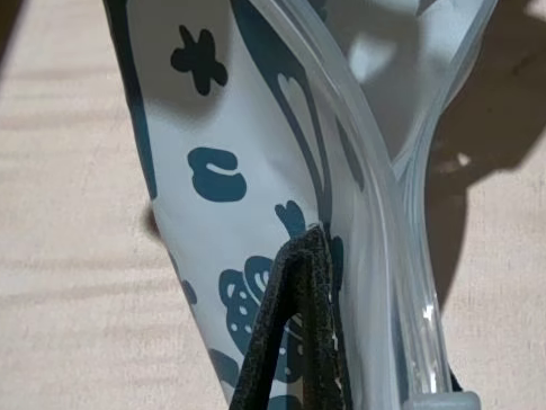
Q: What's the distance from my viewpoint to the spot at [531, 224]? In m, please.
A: That's 0.197 meters.
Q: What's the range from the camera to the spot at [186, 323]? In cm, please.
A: 19.3 centimeters from the camera.
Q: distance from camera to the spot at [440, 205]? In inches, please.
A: Depth: 8.0 inches.
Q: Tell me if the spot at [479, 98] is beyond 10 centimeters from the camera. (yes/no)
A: Yes.
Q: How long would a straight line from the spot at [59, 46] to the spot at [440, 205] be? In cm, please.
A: Roughly 14.0 centimeters in a straight line.
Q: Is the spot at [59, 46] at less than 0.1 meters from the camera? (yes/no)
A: No.
